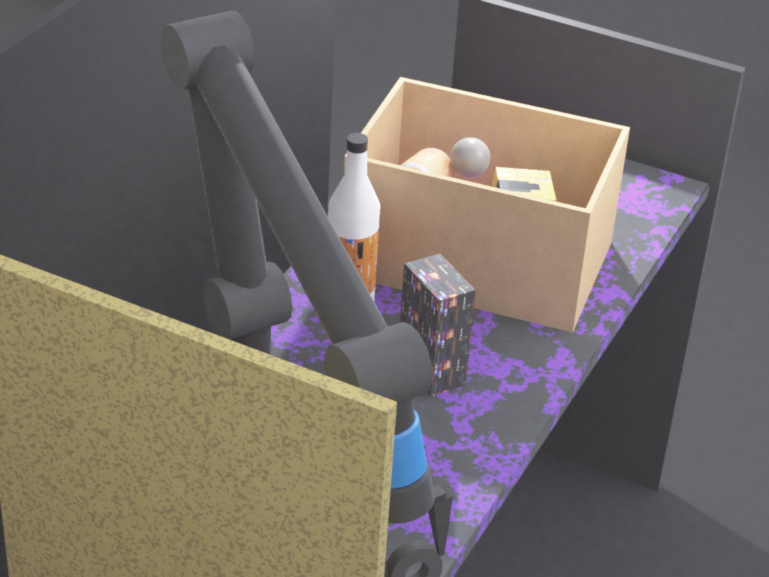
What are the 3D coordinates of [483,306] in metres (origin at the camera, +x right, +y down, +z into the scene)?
(0.152, 0.027, 2.649)

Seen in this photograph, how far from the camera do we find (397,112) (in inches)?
109.34

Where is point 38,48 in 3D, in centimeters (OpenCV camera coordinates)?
(-47.1, -32.6, 233.5)

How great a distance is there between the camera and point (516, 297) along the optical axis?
2.618 metres

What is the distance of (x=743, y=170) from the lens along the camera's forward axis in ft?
14.555

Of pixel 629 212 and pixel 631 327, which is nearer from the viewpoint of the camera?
pixel 629 212

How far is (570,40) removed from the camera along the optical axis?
2.995m

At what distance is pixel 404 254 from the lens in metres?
2.643

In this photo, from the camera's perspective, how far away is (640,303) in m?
3.221

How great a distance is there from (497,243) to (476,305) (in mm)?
125

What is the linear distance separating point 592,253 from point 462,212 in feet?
0.722

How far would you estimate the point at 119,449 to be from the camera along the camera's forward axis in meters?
1.986

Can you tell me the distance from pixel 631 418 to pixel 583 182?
766 mm

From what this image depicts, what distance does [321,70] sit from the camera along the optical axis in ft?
10.486

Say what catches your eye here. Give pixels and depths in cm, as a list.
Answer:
- ball (470,157): 265.9 cm

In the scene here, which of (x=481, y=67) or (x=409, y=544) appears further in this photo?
(x=481, y=67)

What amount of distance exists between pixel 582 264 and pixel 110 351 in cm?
88.2
